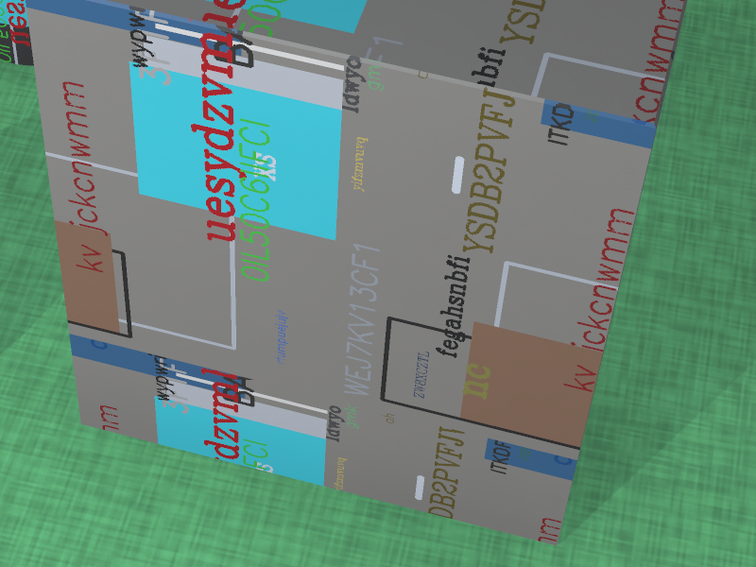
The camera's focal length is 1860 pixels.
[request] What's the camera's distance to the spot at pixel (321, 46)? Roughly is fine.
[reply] approx. 458 mm
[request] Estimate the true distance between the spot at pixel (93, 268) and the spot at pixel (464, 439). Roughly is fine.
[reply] approx. 123 mm
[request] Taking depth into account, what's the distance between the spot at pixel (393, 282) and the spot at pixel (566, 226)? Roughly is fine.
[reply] approx. 59 mm
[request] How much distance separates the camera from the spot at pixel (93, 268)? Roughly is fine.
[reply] approx. 550 mm
